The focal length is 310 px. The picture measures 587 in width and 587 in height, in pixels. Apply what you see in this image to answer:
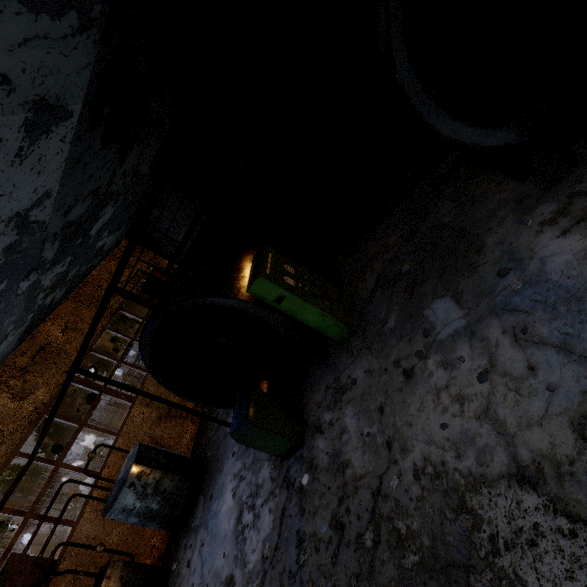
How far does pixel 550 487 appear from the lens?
2.88 meters

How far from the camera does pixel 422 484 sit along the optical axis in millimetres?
3917

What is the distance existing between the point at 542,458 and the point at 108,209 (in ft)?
46.0

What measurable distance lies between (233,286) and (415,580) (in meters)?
5.09

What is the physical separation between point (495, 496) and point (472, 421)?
78 centimetres

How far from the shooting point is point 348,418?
5.62 meters

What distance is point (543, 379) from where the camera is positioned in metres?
3.34

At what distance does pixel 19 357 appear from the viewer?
1092 centimetres

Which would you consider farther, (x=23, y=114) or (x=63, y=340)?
(x=63, y=340)

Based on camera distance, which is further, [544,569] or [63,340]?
[63,340]

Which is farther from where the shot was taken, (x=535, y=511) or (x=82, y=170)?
(x=82, y=170)

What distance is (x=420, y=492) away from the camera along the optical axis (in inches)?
153

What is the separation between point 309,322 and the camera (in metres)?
6.52

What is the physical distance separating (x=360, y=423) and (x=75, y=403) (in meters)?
40.0

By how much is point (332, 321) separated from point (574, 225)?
13.2 feet

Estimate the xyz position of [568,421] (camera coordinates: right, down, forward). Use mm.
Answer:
(2657, 1231, 2991)

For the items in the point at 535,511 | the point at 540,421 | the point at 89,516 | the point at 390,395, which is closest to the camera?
the point at 535,511

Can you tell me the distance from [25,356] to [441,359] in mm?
13173

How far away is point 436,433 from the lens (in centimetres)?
408

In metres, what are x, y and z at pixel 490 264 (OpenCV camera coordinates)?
(2.94, -0.44, 4.63)

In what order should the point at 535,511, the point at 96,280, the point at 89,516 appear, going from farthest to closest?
the point at 96,280
the point at 89,516
the point at 535,511

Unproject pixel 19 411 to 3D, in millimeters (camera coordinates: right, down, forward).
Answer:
(-8461, 3644, 9918)

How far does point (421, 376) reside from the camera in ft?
15.5
